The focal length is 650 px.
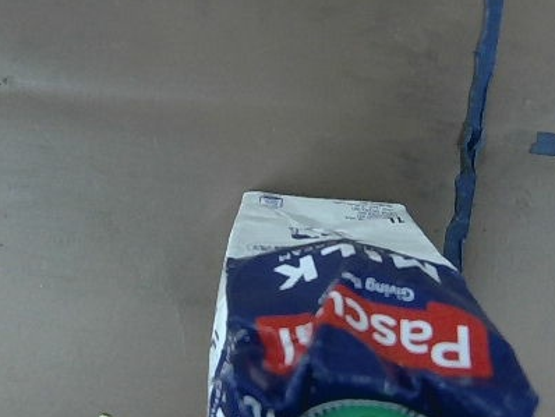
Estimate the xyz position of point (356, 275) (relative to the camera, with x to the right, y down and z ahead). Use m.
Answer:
(0.018, 0.016, 0.151)

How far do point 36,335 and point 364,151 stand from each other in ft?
0.586

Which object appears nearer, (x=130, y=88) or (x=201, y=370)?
(x=130, y=88)

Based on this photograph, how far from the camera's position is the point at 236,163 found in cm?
29.4

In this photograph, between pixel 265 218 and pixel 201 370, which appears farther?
pixel 201 370

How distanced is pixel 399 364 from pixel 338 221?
13.1 cm

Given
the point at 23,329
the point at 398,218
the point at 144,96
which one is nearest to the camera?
the point at 398,218

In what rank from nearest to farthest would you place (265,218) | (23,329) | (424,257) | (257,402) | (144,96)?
(257,402) → (424,257) → (265,218) → (144,96) → (23,329)

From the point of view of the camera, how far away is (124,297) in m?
0.306

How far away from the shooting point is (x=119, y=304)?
30.6 cm

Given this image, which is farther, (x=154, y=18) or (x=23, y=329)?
(x=23, y=329)

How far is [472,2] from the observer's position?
281 millimetres

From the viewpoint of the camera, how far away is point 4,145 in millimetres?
292

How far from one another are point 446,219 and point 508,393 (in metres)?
0.181

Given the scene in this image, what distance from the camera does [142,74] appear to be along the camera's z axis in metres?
0.286

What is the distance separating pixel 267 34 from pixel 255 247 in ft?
0.384

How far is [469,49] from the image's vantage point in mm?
284

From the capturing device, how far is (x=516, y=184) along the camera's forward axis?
0.971 feet

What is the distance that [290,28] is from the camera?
28.2 centimetres

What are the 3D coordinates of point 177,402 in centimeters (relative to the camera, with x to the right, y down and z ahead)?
(-4.9, 9.5, 31.6)

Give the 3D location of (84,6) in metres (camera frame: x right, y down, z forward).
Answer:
(-0.084, -0.088, 0.280)

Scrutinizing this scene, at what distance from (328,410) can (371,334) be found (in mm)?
21

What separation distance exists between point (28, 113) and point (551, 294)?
255mm
